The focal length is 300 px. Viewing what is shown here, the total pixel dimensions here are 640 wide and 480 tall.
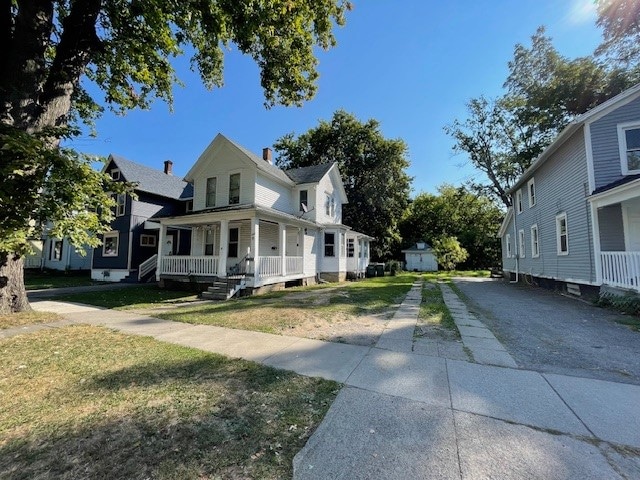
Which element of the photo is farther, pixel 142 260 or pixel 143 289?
pixel 142 260

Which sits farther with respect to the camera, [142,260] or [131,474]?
[142,260]

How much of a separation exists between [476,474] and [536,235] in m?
16.5

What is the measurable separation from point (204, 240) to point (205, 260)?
367 cm

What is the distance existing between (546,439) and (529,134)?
2878 centimetres

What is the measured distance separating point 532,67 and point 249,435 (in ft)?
97.6

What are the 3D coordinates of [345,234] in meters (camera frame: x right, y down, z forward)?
(1.74, -0.38, 20.41)

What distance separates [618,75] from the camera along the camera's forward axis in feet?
59.3

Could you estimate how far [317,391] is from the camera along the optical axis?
3385mm

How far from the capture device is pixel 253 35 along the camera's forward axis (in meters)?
9.15

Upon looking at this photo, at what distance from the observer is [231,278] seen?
12.4m

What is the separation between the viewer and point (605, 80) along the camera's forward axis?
18500mm

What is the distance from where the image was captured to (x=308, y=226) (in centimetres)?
1650

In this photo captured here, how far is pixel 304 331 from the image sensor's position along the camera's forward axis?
6.09 meters

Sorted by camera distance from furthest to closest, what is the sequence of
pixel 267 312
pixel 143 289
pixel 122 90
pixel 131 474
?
pixel 143 289 > pixel 122 90 > pixel 267 312 > pixel 131 474

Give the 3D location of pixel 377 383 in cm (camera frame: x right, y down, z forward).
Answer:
(69, 173, 360)

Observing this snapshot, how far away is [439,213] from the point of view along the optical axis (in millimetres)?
39625

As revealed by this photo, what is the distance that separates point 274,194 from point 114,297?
8.93m

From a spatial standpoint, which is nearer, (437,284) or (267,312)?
(267,312)

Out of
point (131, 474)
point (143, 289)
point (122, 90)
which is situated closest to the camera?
point (131, 474)

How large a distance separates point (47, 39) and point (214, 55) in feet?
16.9

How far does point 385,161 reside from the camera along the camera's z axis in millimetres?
28125

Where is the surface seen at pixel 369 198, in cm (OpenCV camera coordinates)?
(457, -383, 2762)
